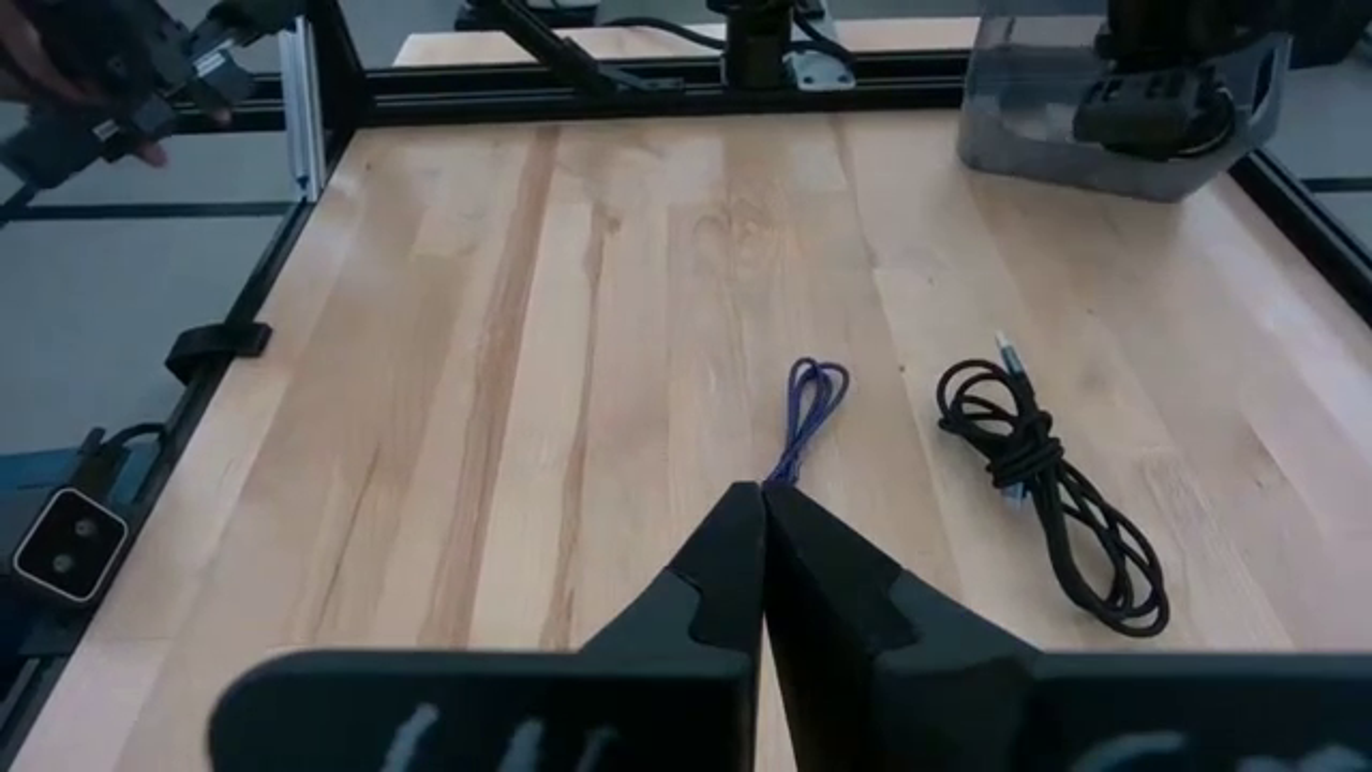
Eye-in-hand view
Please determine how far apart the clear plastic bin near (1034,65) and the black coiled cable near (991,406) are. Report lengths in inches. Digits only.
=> 10.9
